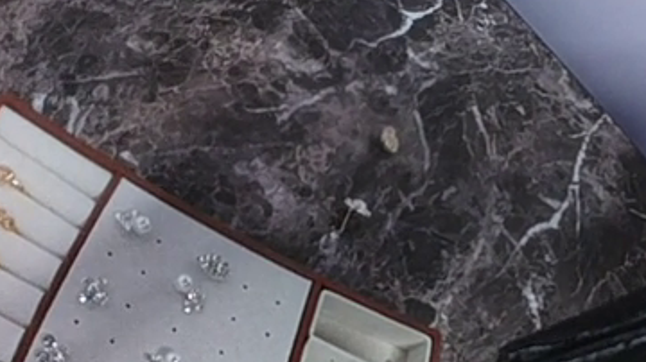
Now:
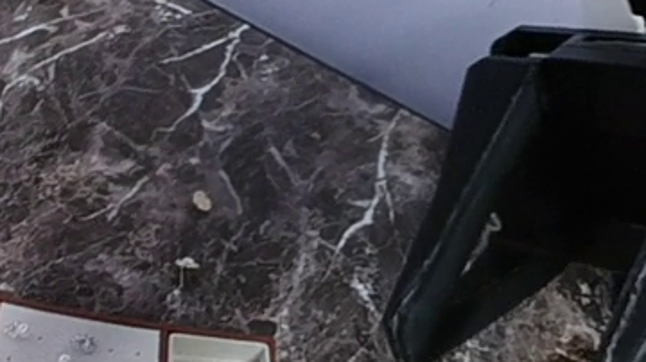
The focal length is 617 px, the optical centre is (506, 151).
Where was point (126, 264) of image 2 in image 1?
[284, 181]
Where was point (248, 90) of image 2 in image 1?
[461, 34]
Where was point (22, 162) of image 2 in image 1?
[193, 18]
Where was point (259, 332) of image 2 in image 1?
[417, 316]
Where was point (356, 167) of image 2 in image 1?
[553, 161]
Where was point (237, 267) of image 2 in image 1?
[409, 230]
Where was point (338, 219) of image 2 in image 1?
[525, 212]
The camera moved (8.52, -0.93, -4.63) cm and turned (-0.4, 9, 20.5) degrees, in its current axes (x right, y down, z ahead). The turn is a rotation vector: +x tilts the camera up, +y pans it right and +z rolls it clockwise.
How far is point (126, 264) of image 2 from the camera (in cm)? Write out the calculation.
In image 1: (284, 181)
Lens distortion: too large to triangulate
Depth ≈ 31.0 cm
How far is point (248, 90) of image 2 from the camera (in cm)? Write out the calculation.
In image 1: (461, 34)
Lens distortion: too large to triangulate
Depth ≈ 48.3 cm
